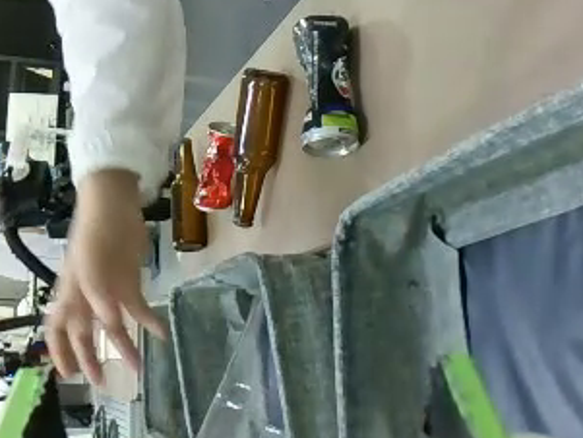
Tell me how far into the scene the dark can near <330, 84> sits, measured from the camera.
(A) 63.2 cm
(B) 38.8 cm
A
what is distance between pixel <196, 287> and the dark can near <330, 84>
(A) 15.5 cm
(B) 62.8 cm
(C) 31.2 cm
(D) 126.2 cm
C
In the actual world, pixel <535, 115> is how far from pixel <254, 419>?
(A) 143.0 cm
(B) 92.4 cm
(C) 59.8 cm
(D) 221.2 cm
C
Looking at this photo, what's the depth of pixel <196, 287>?
(A) 81.7 cm
(B) 153.9 cm
(C) 290.0 cm
(D) 43.3 cm
A
Give me the depth of pixel <353, 340>.
(A) 184.6 cm
(B) 94.1 cm
(C) 48.0 cm
(D) 362.2 cm
C
Find the depth of pixel <86, 45>.
(A) 102.1 cm
(B) 309.0 cm
(C) 177.6 cm
(D) 58.7 cm
D
Estimate the depth separation of pixel <508, 33> relative to pixel <535, 115>.
(A) 13.6 cm
(B) 26.4 cm
(C) 3.6 cm
(D) 7.0 cm
A
